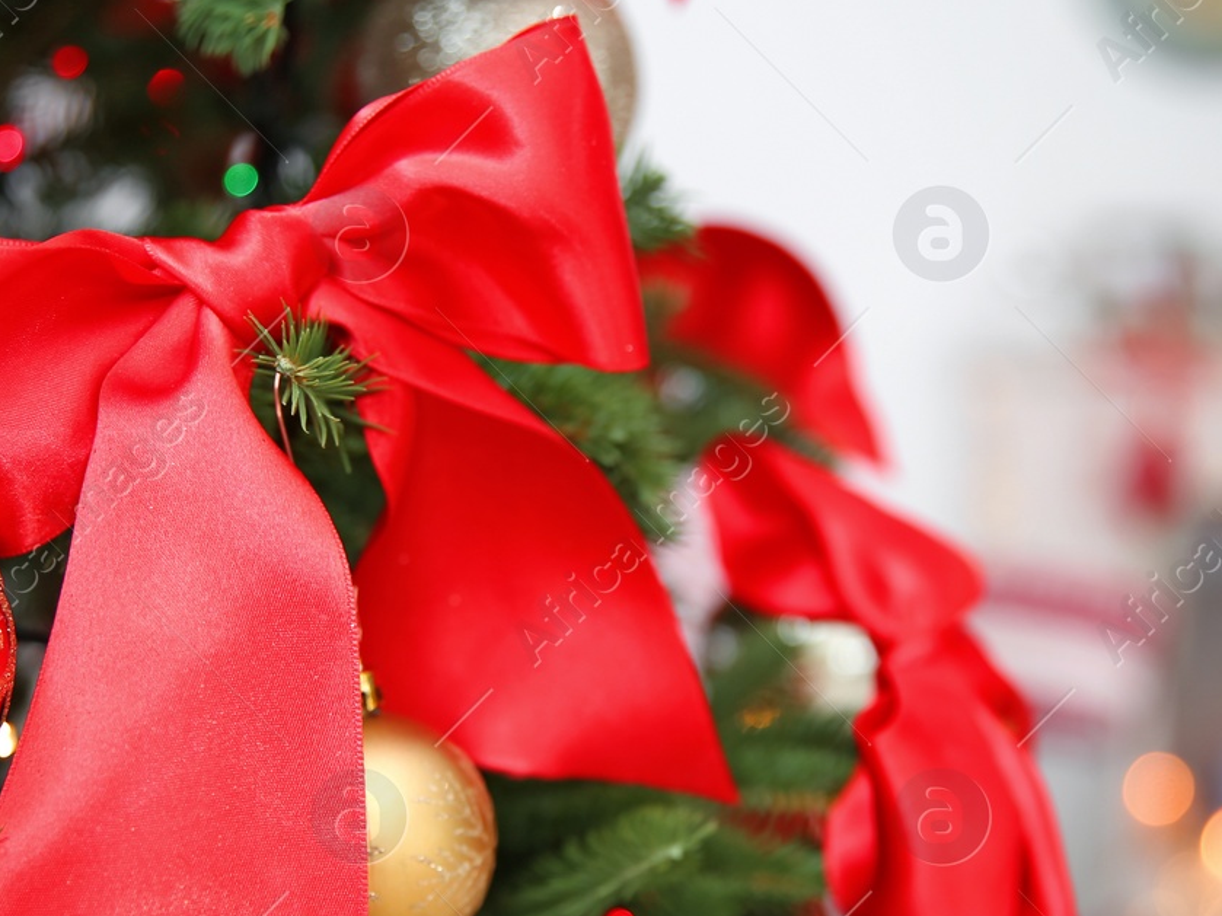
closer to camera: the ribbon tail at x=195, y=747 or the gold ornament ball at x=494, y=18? The ribbon tail
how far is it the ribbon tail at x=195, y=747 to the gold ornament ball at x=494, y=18 173 millimetres
